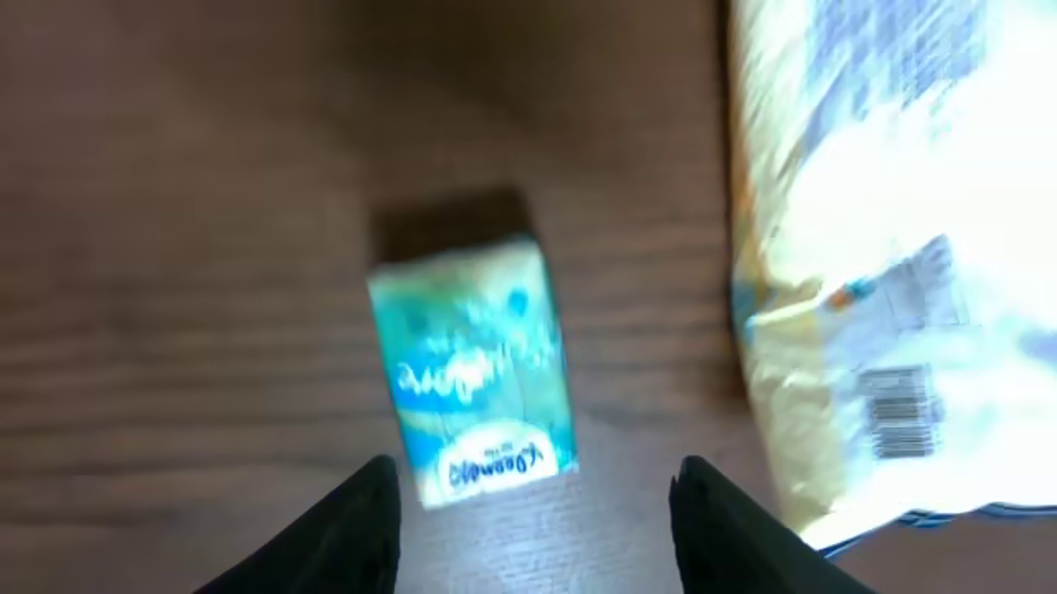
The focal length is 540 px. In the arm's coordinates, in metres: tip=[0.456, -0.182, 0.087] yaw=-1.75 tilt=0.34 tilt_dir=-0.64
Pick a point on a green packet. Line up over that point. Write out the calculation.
Green packet: at (464, 302)
Where the gripper would land: (499, 392)
Error right in the picture: about -0.010 m
Error up in the picture: about 0.025 m
Picture right, in the arm's axes = (cos(yaw), sin(yaw)) = (cos(-1.75), sin(-1.75)) = (-0.178, -0.984)
Picture up, in the arm's axes = (-sin(yaw), cos(yaw)) = (0.984, -0.178)
Move = error right * picture right + error up * picture up = -0.010 * (-0.178, -0.984) + 0.025 * (0.984, -0.178) = (0.026, 0.005) m
New position = tip + move = (0.456, -0.182) + (0.026, 0.005) = (0.482, -0.177) m
Length of the move = sqrt(0.026^2 + 0.005^2) = 0.026 m
Lined up to begin with (within 0.02 m)? 0.026 >= 0.02, so no
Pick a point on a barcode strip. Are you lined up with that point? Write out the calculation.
Barcode strip: at (897, 388)
Where the gripper would land: (499, 392)
Error right in the picture: about 0.112 m
Error up in the picture: about 0.001 m
Picture right, in the arm's axes = (cos(yaw), sin(yaw)) = (cos(-1.75), sin(-1.75)) = (-0.178, -0.984)
Picture up, in the arm's axes = (-sin(yaw), cos(yaw)) = (0.984, -0.178)
Move = error right * picture right + error up * picture up = 0.112 * (-0.178, -0.984) + 0.001 * (0.984, -0.178) = (-0.019, -0.110) m
New position = tip + move = (0.456, -0.182) + (-0.019, -0.110) = (0.437, -0.292) m
Length of the move = sqrt((-0.019)^2 + (-0.110)^2) = 0.112 m
Lined up (within 0.02 m)? 0.112 >= 0.02, so no
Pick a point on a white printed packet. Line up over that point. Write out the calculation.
White printed packet: at (894, 101)
Where the gripper would land: (499, 392)
Error right in the picture: about 0.110 m
Error up in the picture: about 0.082 m
Picture right, in the arm's axes = (cos(yaw), sin(yaw)) = (cos(-1.75), sin(-1.75)) = (-0.178, -0.984)
Picture up, in the arm's axes = (-sin(yaw), cos(yaw)) = (0.984, -0.178)
Move = error right * picture right + error up * picture up = 0.110 * (-0.178, -0.984) + 0.082 * (0.984, -0.178) = (0.061, -0.123) m
New position = tip + move = (0.456, -0.182) + (0.061, -0.123) = (0.517, -0.305) m
Length of the move = sqrt(0.061^2 + (-0.123)^2) = 0.137 m
Lined up to begin with (within 0.02 m)? 0.137 >= 0.02, so no
